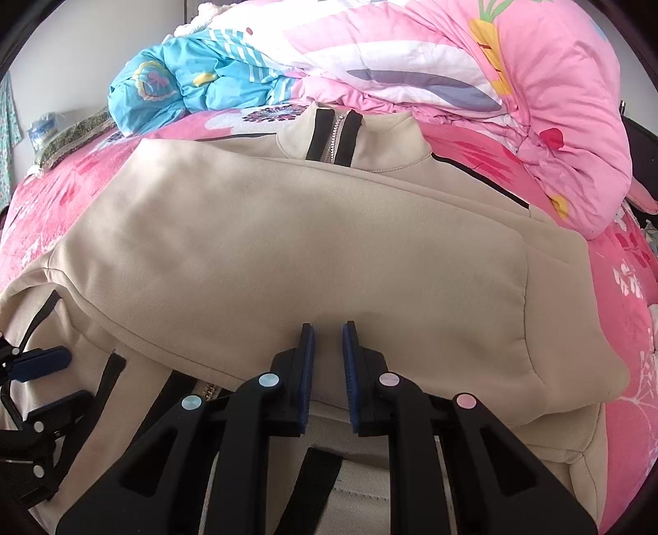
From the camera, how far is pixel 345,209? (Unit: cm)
15.4 cm.

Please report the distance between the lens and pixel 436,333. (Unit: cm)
11.5 cm.

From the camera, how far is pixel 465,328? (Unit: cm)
11.5 cm.

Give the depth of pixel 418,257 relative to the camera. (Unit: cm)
13.5 cm.

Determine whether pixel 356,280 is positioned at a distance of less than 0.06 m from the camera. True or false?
False.

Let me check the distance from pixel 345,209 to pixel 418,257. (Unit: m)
0.054 m.

